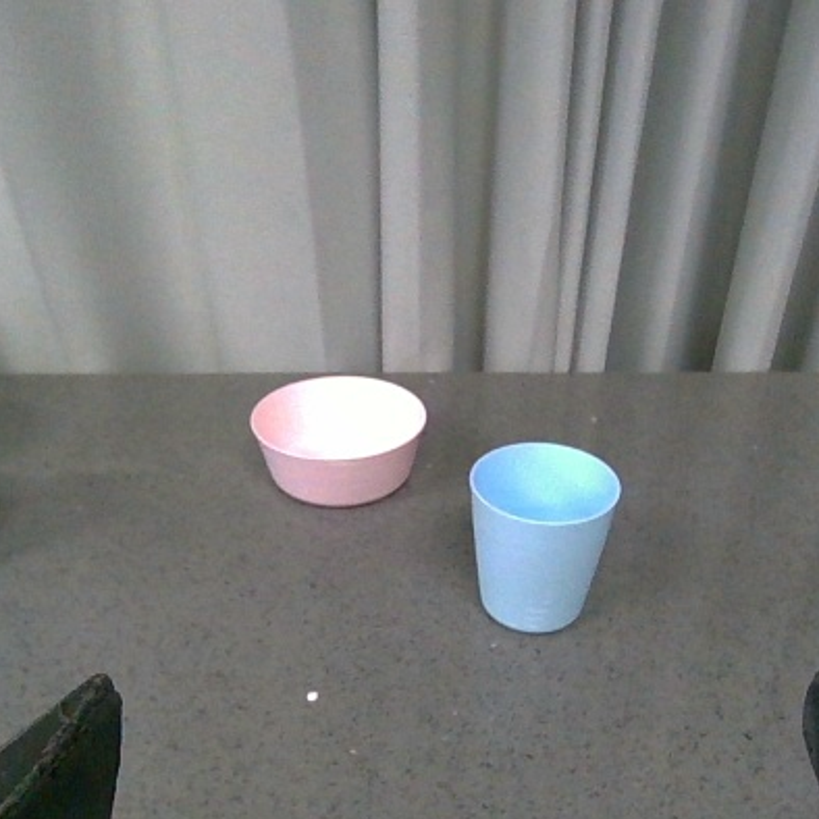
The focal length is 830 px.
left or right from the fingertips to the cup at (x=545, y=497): Right.
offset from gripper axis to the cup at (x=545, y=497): Right: 7.9cm, down: 16.2cm.
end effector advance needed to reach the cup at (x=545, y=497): 33.7cm.
